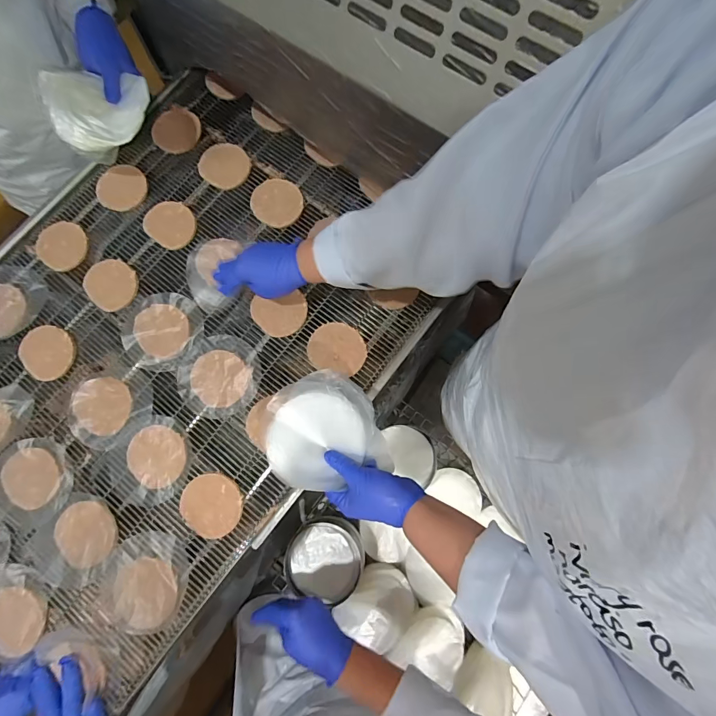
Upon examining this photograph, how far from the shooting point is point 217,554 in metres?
0.538

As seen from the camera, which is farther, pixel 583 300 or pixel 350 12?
pixel 350 12

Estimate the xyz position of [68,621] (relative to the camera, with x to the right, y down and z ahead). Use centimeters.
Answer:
(-38.6, 35.1, 51.2)

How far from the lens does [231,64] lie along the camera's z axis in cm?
56.5

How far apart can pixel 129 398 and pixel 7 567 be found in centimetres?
26.7

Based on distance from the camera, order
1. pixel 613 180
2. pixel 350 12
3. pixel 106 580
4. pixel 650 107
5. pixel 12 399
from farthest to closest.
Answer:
pixel 12 399 → pixel 106 580 → pixel 350 12 → pixel 613 180 → pixel 650 107

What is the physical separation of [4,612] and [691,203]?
814 millimetres

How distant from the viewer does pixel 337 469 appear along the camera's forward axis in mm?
476

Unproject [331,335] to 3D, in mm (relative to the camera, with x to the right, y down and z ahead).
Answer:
(-39, -33, 567)

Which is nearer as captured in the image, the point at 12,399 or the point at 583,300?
the point at 583,300

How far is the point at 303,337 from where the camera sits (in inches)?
23.07

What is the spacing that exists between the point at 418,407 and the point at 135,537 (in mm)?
960

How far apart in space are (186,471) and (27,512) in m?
0.228

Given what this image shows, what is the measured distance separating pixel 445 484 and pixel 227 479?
47.9cm

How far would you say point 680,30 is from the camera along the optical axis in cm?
16.3

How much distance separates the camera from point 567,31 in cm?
32.2

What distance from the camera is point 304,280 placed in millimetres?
515

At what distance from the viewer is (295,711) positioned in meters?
0.631

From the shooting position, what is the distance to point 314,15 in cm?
42.0

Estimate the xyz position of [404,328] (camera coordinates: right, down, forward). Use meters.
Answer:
(0.070, -0.044, 0.581)

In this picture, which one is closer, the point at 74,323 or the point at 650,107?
the point at 650,107

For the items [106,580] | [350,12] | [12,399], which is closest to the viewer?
[350,12]

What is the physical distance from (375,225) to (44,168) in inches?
27.85
